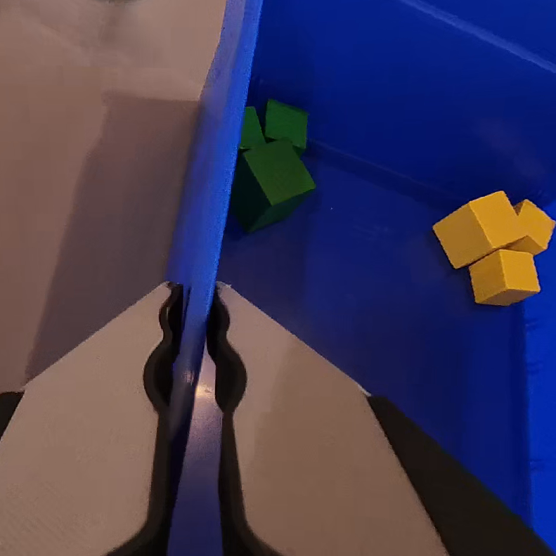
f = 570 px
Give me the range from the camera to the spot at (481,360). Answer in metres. Approx. 0.280 m
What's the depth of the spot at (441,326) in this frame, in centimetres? Approx. 27.9 cm
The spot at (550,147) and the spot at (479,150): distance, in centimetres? Approx. 3.0 cm
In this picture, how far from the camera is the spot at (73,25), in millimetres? Approx. 254 mm
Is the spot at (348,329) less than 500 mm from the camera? Yes
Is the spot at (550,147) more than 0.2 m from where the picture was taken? Yes
